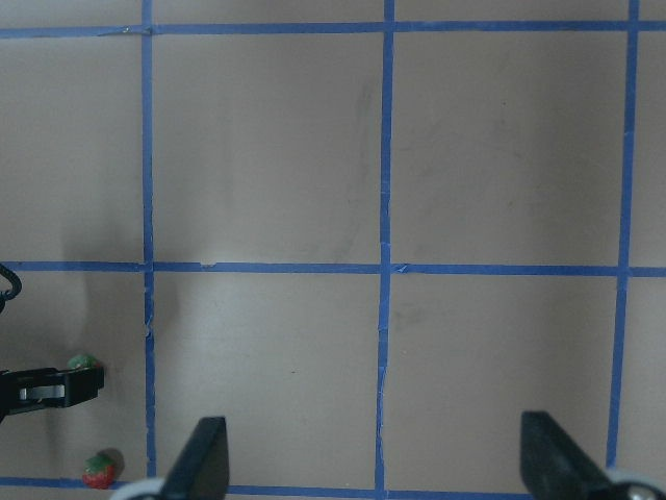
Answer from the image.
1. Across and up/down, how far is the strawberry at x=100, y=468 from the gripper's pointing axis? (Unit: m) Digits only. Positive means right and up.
[-0.255, -0.197]
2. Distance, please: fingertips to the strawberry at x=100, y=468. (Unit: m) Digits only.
0.447
